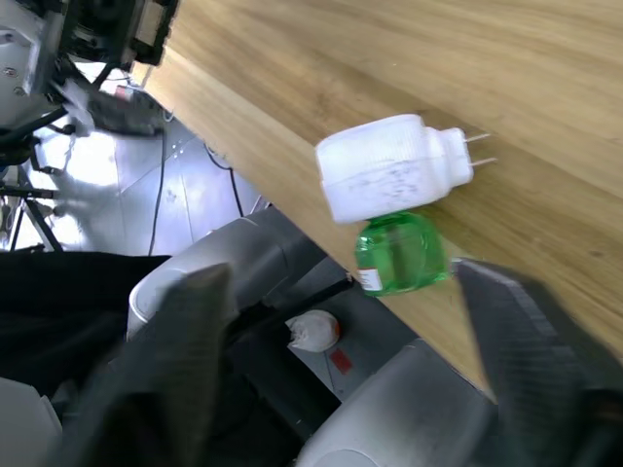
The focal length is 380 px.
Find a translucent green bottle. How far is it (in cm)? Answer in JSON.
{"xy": [410, 238], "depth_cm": 19.4}
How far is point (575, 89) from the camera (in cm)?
18.5
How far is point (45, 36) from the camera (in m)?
0.19
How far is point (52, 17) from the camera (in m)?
0.19
